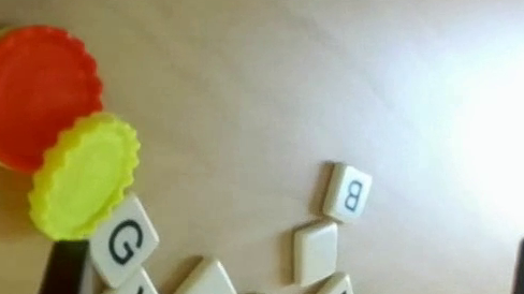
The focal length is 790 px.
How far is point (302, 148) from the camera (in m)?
0.249
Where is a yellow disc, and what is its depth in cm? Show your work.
Location: (84, 176)
Edge pixels: (39, 228), (128, 125)
Span in pixels = sqrt((128 - 39)**2 + (228 - 125)**2) = 136 px
Actual span ~ 3.1 cm
Distance = focal length * actual span / span in pixels = 790 * 3.1 / 136 = 18.0 cm
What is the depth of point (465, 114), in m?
0.318
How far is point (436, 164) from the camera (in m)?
0.308
